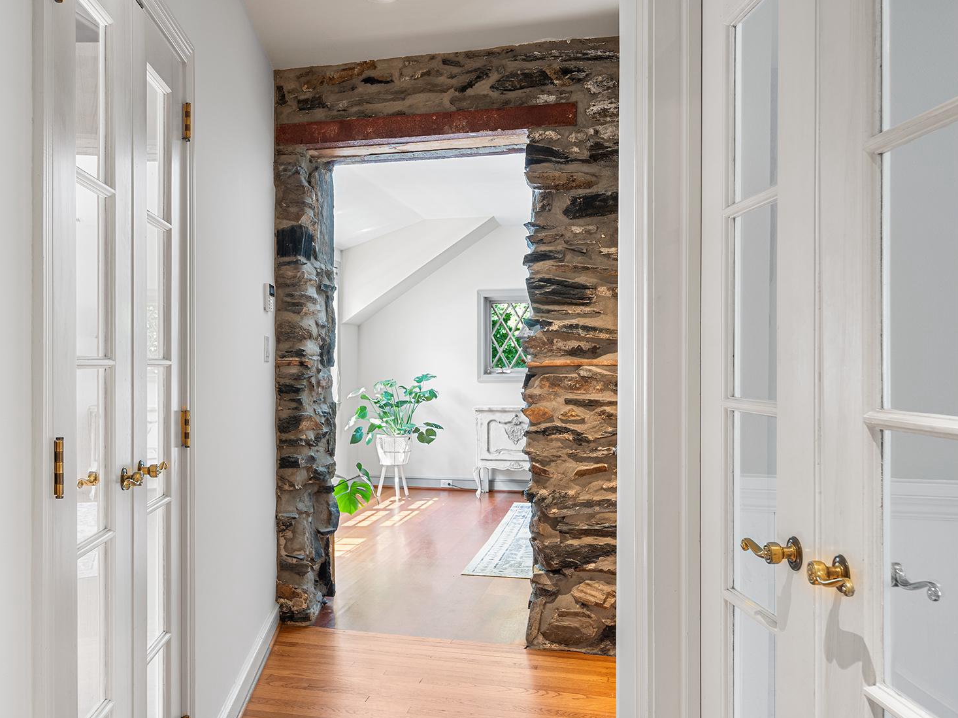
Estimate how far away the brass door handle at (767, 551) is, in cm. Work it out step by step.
Edges: (741, 548), (802, 548)
True size: about 8.2 cm
Size in the image = 802 - 741 = 61 px
Focal length: about 890 px
Distance from the camera = focal length * true size / size in the image = 890 * 8.2 / 61 = 119.6 cm
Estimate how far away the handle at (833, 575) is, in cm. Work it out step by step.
Edges: (807, 575), (850, 575)
True size: about 4.9 cm
Size in the image = 850 - 807 = 43 px
Distance from the camera = focal length * true size / size in the image = 890 * 4.9 / 43 = 101.4 cm
